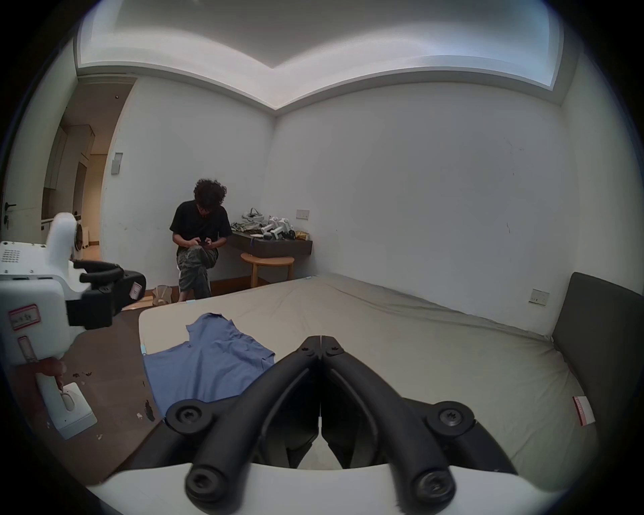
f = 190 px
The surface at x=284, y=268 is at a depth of 1.898 m.
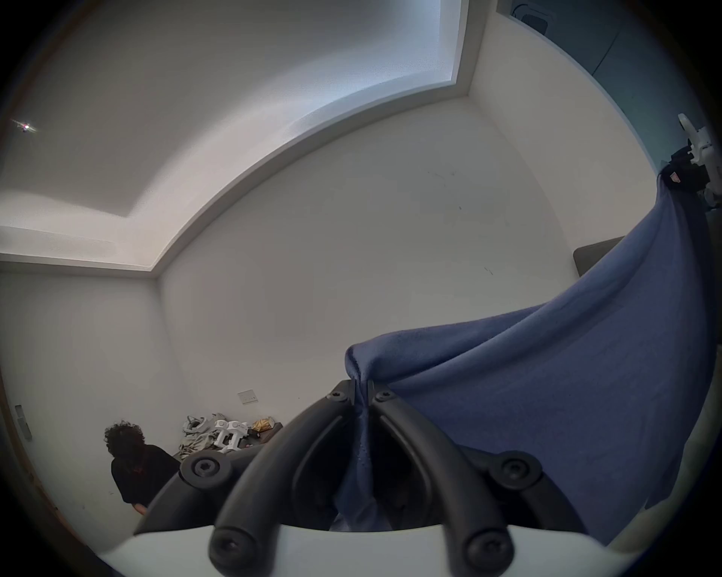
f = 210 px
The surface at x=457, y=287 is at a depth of 1.075 m.
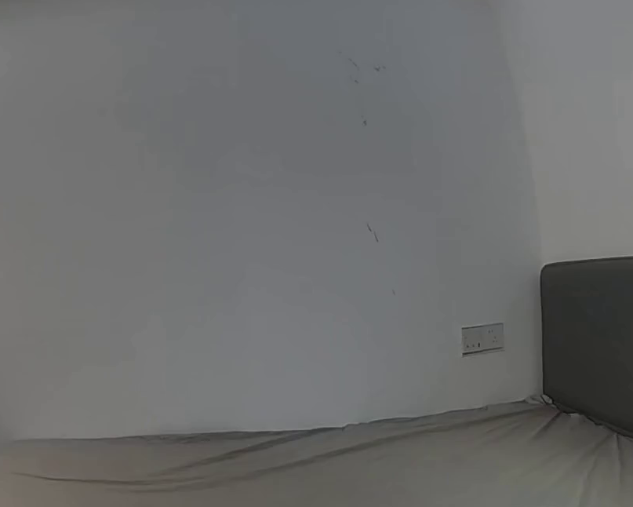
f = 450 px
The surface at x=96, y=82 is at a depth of 1.418 m.
